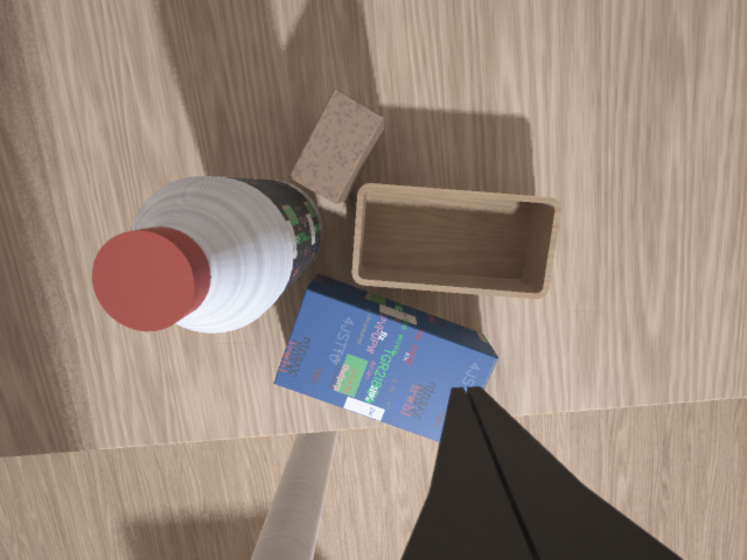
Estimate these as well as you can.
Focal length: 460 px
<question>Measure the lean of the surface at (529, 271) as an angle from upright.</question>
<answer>approximately 1 degree</answer>
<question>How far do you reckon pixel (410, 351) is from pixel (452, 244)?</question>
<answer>approximately 7cm</answer>
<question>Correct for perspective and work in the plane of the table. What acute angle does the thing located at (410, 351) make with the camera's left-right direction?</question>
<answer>approximately 20 degrees</answer>
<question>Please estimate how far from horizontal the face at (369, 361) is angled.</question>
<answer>approximately 0 degrees</answer>
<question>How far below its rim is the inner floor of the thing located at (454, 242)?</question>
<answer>approximately 4cm</answer>
